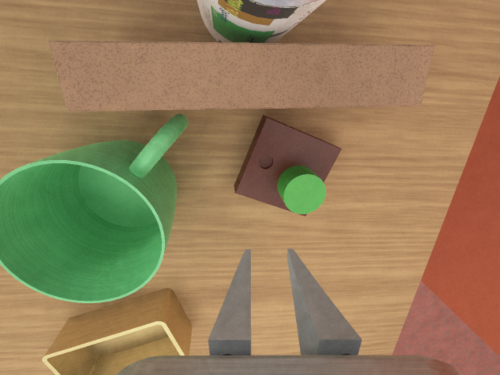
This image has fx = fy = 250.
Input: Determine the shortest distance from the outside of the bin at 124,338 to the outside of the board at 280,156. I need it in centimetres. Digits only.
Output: 13
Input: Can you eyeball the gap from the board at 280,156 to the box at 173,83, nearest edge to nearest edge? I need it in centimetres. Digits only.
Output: 1
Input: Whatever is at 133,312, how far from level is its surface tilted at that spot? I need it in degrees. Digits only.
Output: 90
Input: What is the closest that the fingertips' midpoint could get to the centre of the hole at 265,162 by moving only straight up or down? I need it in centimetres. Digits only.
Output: 3
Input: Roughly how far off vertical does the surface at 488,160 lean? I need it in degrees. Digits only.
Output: 0
